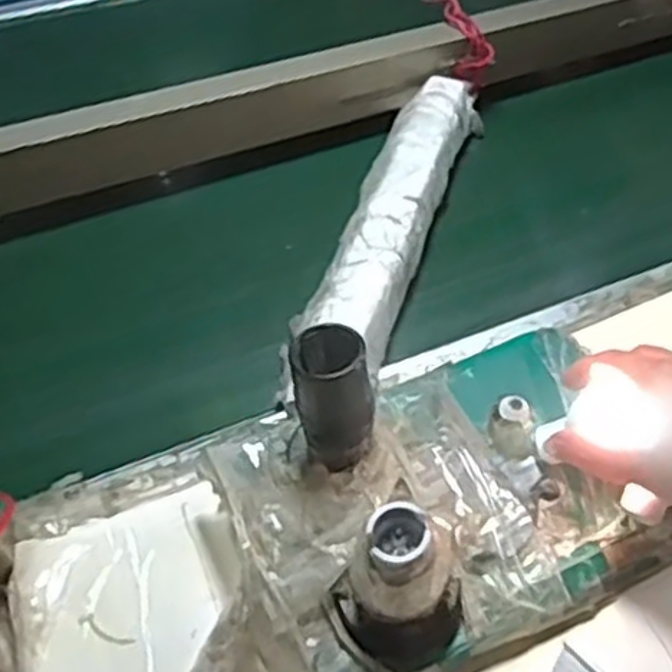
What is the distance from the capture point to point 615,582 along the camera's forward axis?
455mm

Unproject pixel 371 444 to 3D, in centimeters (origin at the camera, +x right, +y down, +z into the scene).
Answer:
(2.1, 5.6, 47.5)

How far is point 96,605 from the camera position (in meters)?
0.482

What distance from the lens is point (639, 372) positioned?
42.3 cm

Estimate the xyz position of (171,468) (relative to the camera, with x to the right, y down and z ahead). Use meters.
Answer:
(-0.087, 0.073, 0.527)

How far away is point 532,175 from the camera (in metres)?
0.685

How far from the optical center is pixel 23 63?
2.776 ft

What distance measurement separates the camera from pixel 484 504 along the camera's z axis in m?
0.465

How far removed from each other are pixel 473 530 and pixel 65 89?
61.2cm

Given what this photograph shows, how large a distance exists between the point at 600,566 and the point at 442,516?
85mm

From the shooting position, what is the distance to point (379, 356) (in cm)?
55.2

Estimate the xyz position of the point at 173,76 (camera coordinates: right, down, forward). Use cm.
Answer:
(-15.3, -25.5, 91.1)

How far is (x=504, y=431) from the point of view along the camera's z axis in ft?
1.611

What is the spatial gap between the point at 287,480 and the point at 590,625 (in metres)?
0.171

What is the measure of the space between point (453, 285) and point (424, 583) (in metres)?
0.260

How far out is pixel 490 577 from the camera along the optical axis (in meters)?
0.445

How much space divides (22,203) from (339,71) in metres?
0.239
